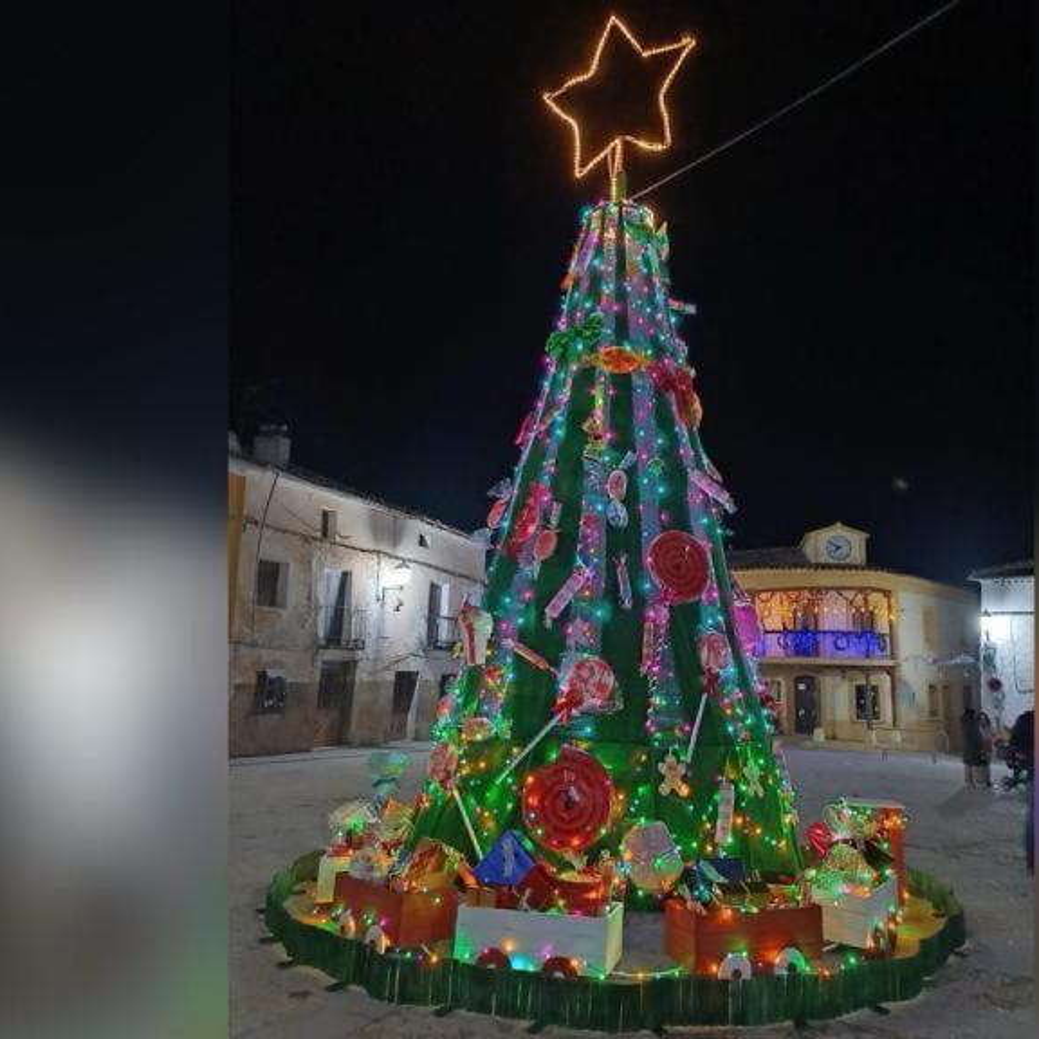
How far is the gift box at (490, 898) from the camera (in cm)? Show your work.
Edge pixels: (466, 895), (522, 898)
Real span ≈ 38.0 cm
Apparent span = √((522 - 466)² + (898 - 895)²) = 56 px
Focal length ≈ 910 px
Distance from the camera = focal length · real span / apparent span = 910 · 38.0 / 56 = 617.5 cm
